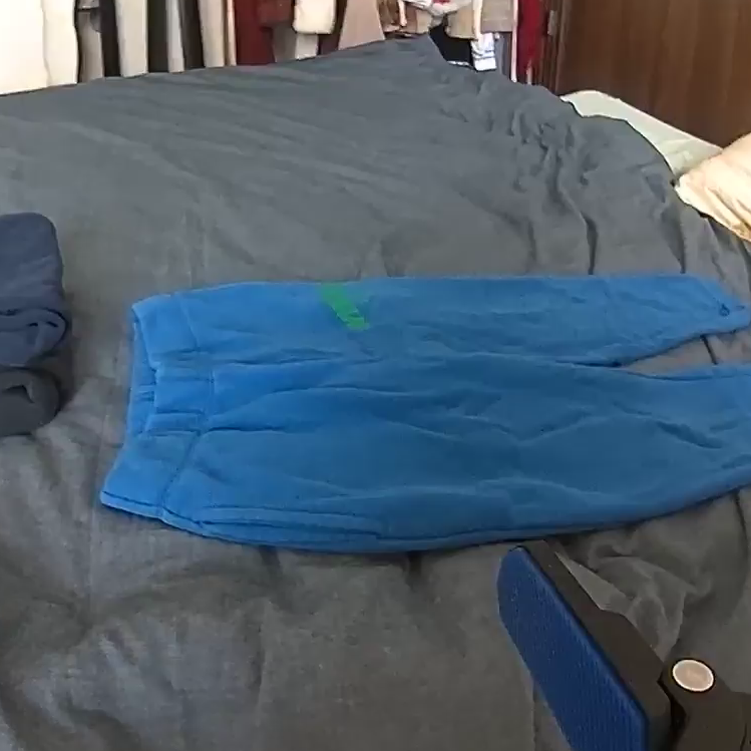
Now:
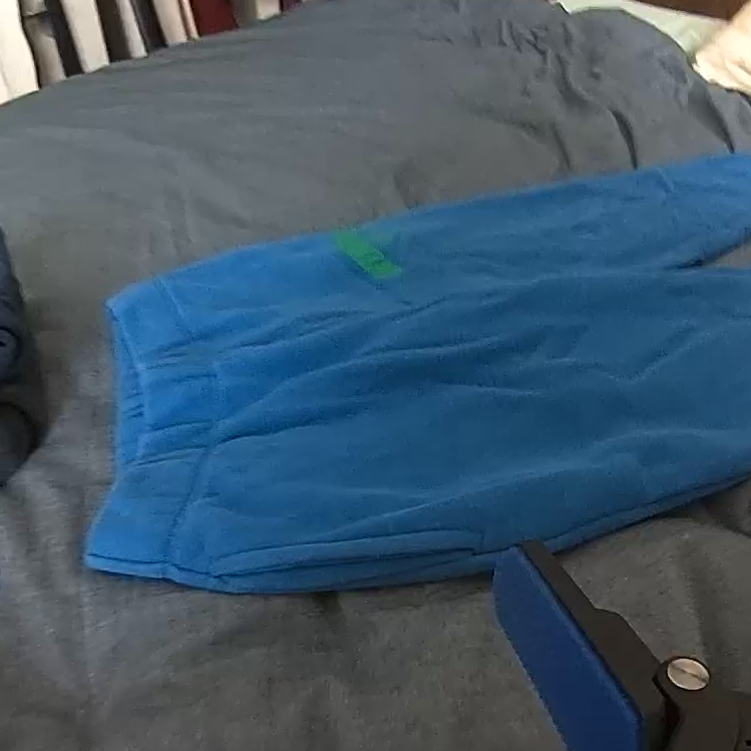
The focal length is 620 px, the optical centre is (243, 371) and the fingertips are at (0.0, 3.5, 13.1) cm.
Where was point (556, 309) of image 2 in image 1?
[480, 379]
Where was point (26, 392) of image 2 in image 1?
[61, 364]
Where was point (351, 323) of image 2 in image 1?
[322, 360]
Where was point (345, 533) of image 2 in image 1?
[290, 506]
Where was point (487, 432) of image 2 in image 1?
[406, 457]
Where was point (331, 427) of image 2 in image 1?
[293, 434]
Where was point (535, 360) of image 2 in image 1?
[455, 413]
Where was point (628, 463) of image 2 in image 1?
[503, 498]
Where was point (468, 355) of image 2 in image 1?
[404, 401]
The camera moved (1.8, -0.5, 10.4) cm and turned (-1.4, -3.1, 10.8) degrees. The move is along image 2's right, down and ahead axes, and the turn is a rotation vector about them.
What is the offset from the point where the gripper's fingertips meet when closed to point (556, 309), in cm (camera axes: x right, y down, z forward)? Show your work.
Same point in image 1: (480, 379)
Lens distortion: too large to triangulate
Estimated depth ≈ 29.8 cm
Right of the camera ≈ 16.7 cm
Down from the camera ≈ -3.3 cm
From the fingertips = (right, down, depth) - fingertips = (16.7, -3.3, 29.8) - (0.0, 3.5, 13.1) = (16.7, -6.8, 16.7) cm
If I closed now, would that point be between the fingertips? no
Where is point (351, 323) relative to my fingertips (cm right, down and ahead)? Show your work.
Same point in image 1: (322, 360)
Lens distortion: small
Corrected for the turn = (322, 360) rotated by (1.4, 3.1, -10.8) degrees = (351, 327)
Disparity in y = 327 - 323 = 4 px, too small to triangulate
Estimated depth ≈ 33.4 cm
Right of the camera = (x - centre x) × depth / focal length = (351 - 243) × 33.4 / 620 = 5.8 cm
Down from the camera = (y - centre y) × depth / focal length = (323 - 371) × 33.4 / 620 = -2.6 cm
From the fingertips = (right, down, depth) - fingertips = (5.8, -2.6, 33.4) - (0.0, 3.5, 13.1) = (5.8, -6.1, 20.3) cm
If I closed now, would that point be between the fingertips? no
